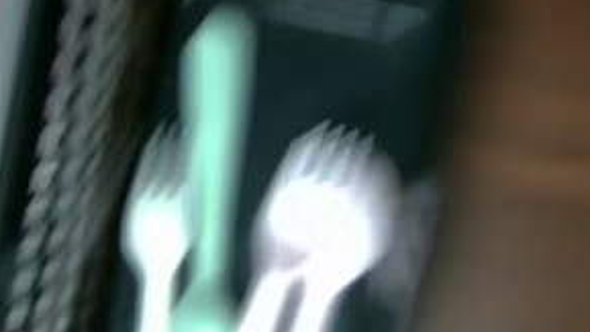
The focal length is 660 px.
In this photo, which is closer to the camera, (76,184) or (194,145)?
(76,184)

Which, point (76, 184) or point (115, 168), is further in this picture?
point (115, 168)

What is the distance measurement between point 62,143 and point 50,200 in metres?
0.02

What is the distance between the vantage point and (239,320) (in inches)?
10.91

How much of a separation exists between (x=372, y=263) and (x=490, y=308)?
0.05 meters

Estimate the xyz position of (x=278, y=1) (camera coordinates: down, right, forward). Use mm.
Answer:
(-67, -6, 268)

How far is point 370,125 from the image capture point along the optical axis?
0.27 meters

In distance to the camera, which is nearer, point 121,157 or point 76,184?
point 76,184

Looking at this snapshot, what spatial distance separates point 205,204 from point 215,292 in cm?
3.7

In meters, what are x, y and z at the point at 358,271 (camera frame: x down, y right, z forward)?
(0.042, 0.026, 0.265)

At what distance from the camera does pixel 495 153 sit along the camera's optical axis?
26.0 centimetres

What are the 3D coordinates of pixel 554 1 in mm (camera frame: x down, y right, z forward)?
(-64, 101, 253)

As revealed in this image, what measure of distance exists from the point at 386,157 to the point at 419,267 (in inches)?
1.85

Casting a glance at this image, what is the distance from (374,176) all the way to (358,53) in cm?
4.9

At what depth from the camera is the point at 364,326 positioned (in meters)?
0.27

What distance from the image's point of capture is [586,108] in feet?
0.83

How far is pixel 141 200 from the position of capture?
0.27 metres

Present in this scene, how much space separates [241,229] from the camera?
0.900 ft

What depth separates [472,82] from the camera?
260 mm

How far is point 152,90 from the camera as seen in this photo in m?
0.28
